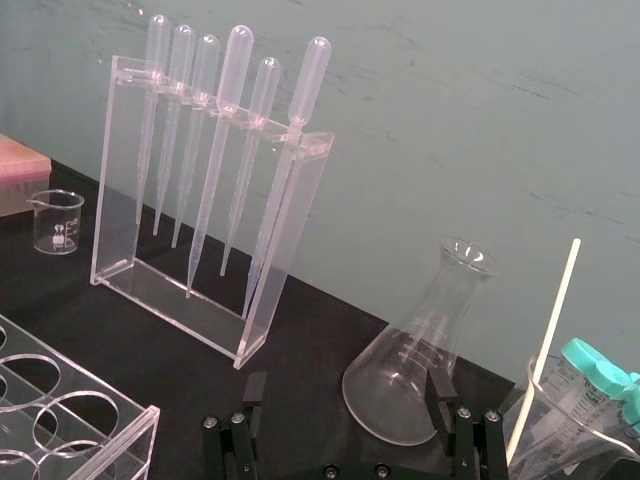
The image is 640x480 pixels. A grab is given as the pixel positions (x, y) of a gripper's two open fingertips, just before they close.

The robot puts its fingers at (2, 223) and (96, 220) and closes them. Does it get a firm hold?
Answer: Yes

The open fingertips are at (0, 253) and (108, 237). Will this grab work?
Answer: No

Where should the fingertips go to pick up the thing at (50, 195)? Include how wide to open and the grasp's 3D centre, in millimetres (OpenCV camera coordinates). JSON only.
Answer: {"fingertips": [[13, 225], [94, 229]], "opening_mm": 61, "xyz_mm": [-243, -17, 355]}

